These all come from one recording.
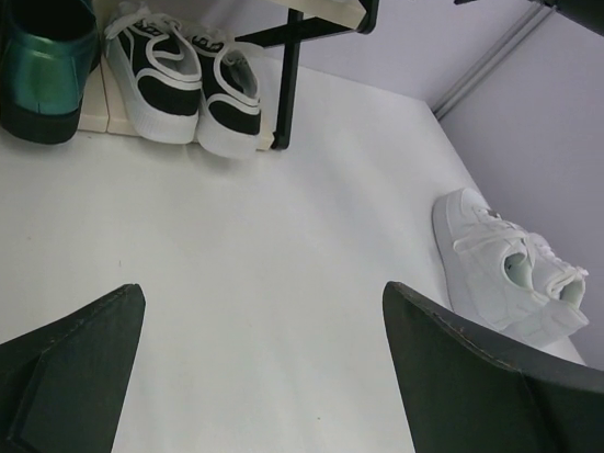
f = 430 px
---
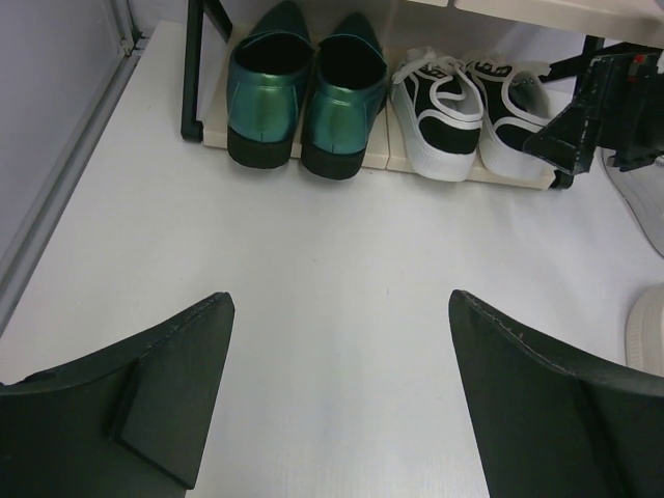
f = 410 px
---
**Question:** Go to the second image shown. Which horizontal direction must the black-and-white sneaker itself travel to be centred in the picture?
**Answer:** left

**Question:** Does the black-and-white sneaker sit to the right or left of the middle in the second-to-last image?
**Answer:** left

